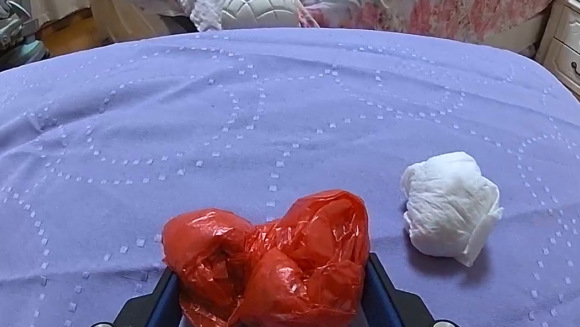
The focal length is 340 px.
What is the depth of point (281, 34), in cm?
26.9
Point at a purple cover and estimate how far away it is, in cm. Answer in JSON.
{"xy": [14, 219], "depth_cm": 15.2}
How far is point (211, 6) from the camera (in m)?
0.374
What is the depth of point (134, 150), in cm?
18.3
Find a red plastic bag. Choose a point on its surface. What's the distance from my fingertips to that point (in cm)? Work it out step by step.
Where the fingertips would meet: pixel (271, 268), depth ≈ 13.1 cm
Red plastic bag: pixel (287, 278), depth ≈ 9.2 cm
Ahead = object depth − fingertip depth = 9.2 − 13.1 = -3.9 cm
Right of the fingertips ≈ 0.4 cm
Down from the fingertips ≈ -0.7 cm
Straight-line distance = √(ahead² + right² + down²) = √((-3.9)² + 0.4² + (-0.7)²) = 4.0 cm
